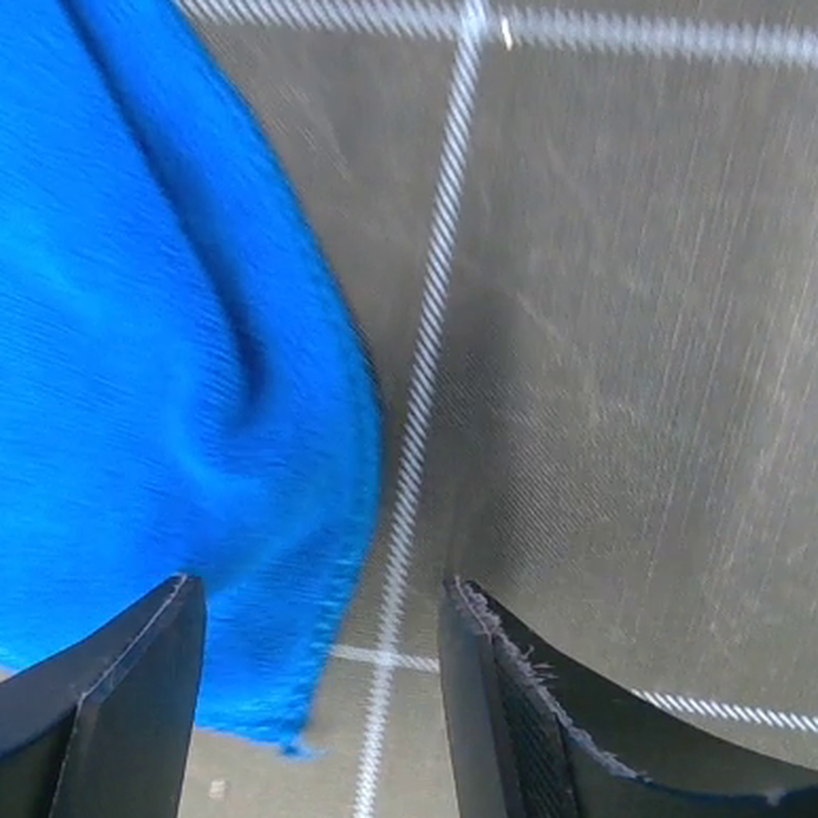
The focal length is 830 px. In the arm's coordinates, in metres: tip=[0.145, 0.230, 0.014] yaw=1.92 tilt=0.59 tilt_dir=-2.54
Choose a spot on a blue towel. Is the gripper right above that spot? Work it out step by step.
Blue towel: pixel (7, 359)
Going straight down, the gripper lands at: (324, 593)
Error right in the image: about -0.057 m
Error up in the image: about 0.042 m
Image right, in the arm's axes = (cos(yaw), sin(yaw)) = (cos(1.92), sin(1.92)) = (-0.342, 0.940)
Image up, in the arm's axes = (-sin(yaw), cos(yaw)) = (-0.940, -0.342)
Move = error right * image right + error up * image up = -0.057 * (-0.342, 0.940) + 0.042 * (-0.940, -0.342) = (-0.020, -0.068) m
Goal = tip + move = (0.145, 0.230) + (-0.020, -0.068) = (0.125, 0.162) m
Distance to move = sqrt((-0.020)^2 + (-0.068)^2) = 0.071 m
Lined up (within 0.02 m)? 0.071 >= 0.02, so no
